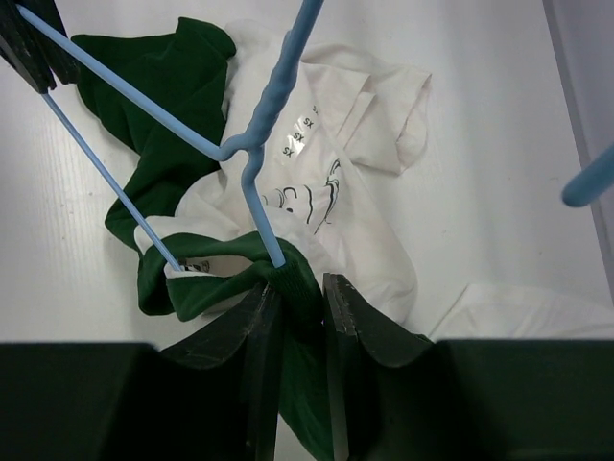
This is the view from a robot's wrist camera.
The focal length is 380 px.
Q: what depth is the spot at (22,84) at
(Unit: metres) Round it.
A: ~0.37 metres
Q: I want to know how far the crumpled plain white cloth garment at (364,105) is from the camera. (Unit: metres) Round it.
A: ~0.42 metres
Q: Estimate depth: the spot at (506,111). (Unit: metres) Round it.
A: ~0.48 metres
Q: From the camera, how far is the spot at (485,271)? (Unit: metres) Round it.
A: ~0.44 metres
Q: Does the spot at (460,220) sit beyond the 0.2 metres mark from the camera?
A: Yes
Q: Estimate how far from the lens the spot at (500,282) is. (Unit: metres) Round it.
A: ~0.45 metres
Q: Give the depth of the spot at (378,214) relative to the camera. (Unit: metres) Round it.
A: ~0.43 metres
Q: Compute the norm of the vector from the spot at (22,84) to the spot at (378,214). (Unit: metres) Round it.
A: ~0.39 metres
